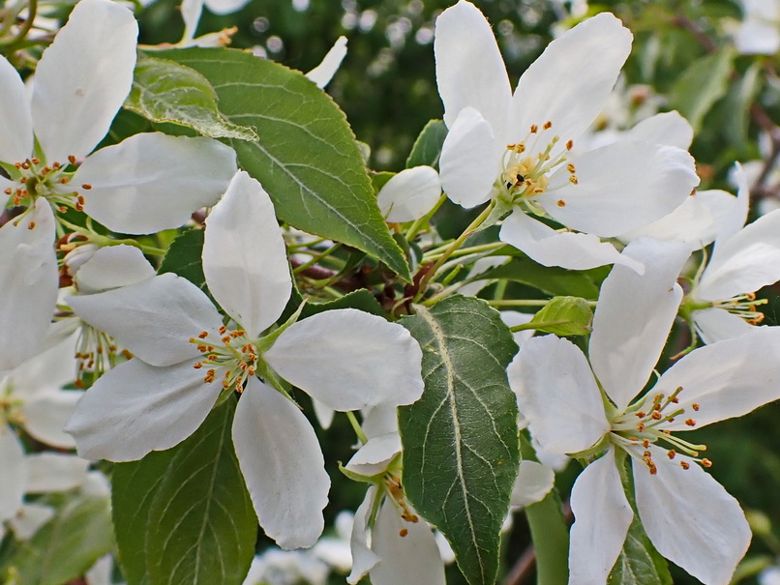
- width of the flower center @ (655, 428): 1.1 centimetres.
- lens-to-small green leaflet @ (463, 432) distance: 17.4 centimetres.
